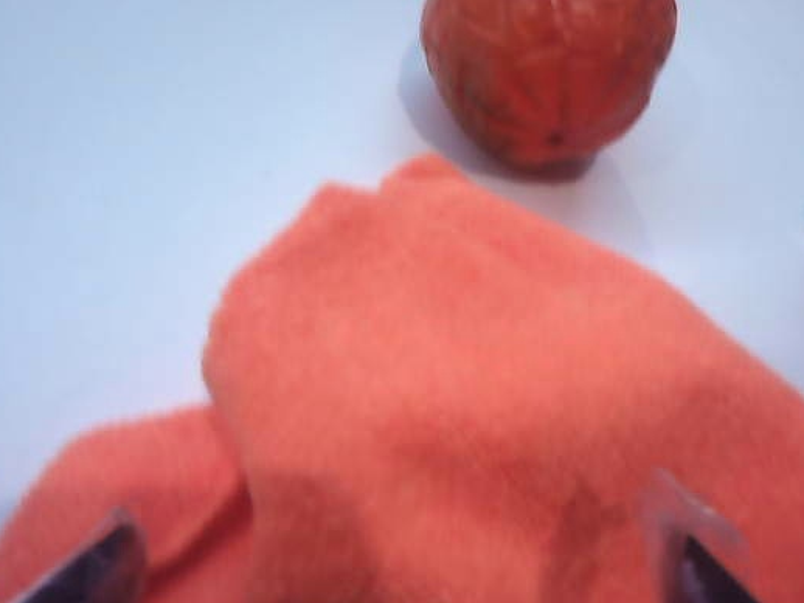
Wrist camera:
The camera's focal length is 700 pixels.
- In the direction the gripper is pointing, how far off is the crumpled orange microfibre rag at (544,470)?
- About 29 mm along the axis.
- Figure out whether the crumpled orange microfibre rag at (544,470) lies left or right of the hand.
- Right, I think.
